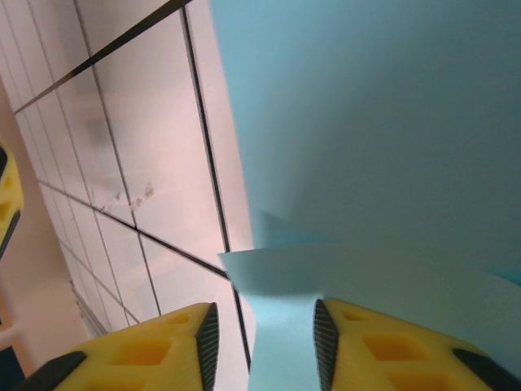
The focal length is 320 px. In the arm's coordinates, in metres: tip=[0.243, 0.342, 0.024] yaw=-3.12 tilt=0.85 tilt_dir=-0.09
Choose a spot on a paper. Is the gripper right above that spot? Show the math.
Paper: at (469, 305)
Spot straight below the gripper: (295, 299)
Offset right in the picture ≈ 0.044 m
Offset up in the picture ≈ 0.023 m
Picture right, in the arm's axes = (cos(yaw), sin(yaw)) = (cos(-3.12), sin(-3.12)) = (-1.000, -0.022)
Picture up, in the arm's axes = (-sin(yaw), cos(yaw)) = (0.022, -1.000)
Move = offset right × picture right + offset up × picture up = 0.044 × (-1.000, -0.022) + 0.023 × (0.022, -1.000) = (-0.043, -0.024) m
New position = tip + move = (0.243, 0.342) + (-0.043, -0.024) = (0.200, 0.318) m
Length of the move = √((-0.043)² + (-0.024)²) = 0.049 m
Lined up (within 0.02 m)? 0.049 ≥ 0.02, so no
